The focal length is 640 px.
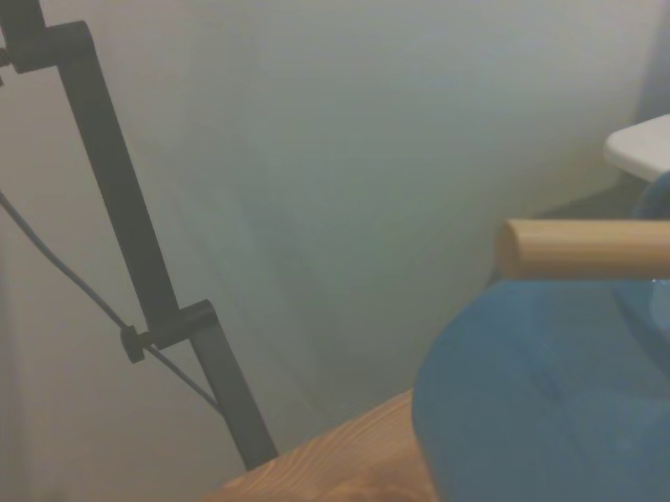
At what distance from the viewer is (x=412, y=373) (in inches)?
40.17

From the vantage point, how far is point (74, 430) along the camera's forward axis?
0.73 meters

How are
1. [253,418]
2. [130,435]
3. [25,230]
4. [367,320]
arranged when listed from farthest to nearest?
[367,320] > [130,435] > [253,418] > [25,230]

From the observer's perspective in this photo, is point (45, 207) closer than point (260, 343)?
Yes

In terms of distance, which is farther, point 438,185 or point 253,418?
point 438,185

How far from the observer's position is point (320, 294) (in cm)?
83.2

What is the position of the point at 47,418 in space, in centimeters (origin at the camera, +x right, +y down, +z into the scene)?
(-30.9, 17.9, 70.4)

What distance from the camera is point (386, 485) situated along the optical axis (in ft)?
1.42

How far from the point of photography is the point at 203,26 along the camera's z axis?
582 mm

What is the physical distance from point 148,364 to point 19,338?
0.14m

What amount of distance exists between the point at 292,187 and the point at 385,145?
0.12 metres

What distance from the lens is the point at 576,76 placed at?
85.5 centimetres

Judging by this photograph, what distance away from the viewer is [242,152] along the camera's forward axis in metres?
0.67

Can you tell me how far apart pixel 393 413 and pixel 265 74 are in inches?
13.82

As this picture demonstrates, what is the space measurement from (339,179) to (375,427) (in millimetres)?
348

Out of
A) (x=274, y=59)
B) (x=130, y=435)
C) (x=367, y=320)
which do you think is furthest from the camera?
(x=367, y=320)

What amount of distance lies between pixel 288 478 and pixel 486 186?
0.56 m

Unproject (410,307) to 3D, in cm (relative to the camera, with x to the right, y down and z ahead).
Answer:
(11.3, 7.9, 93.5)

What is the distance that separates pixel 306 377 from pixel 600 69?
57.9 cm

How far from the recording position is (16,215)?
1.446 feet

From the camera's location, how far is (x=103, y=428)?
0.75m

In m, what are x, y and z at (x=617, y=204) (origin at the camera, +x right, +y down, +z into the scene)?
(0.459, -0.081, 1.050)

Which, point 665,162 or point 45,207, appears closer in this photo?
point 45,207
